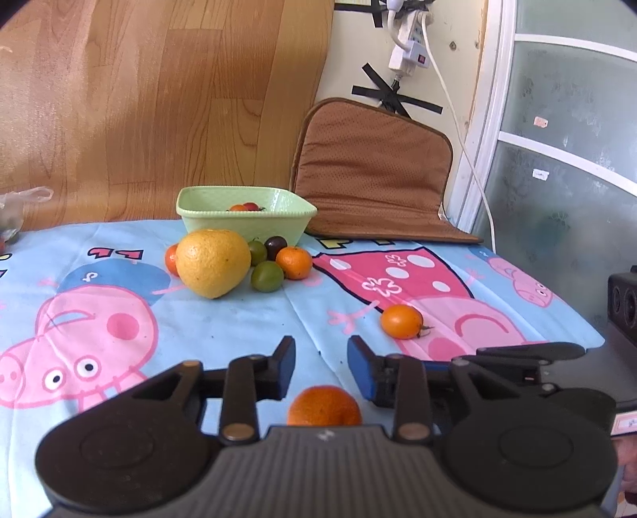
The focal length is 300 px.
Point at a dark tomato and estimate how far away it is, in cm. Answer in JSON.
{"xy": [276, 244], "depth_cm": 32.1}
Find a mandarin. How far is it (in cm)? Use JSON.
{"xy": [294, 262], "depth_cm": 29.3}
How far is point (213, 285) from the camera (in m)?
0.226
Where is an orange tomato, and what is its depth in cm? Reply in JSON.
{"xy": [401, 321], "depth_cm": 23.7}
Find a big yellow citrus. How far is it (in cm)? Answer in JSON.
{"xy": [213, 262], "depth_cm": 21.8}
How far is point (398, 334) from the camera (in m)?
0.239
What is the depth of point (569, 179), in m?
0.414
